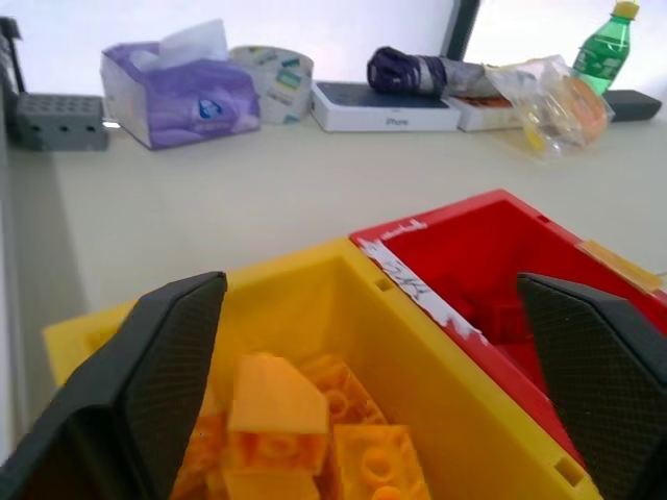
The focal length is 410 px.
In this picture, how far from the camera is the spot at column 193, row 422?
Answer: about 7.9 centimetres
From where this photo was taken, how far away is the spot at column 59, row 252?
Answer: about 25.8 centimetres
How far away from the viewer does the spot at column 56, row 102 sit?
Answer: about 34.9 centimetres
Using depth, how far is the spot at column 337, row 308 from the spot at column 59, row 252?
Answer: about 18.9 centimetres
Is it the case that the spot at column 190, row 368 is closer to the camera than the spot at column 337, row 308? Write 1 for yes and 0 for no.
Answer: 1
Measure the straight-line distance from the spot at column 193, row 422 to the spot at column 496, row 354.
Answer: about 11.0 centimetres
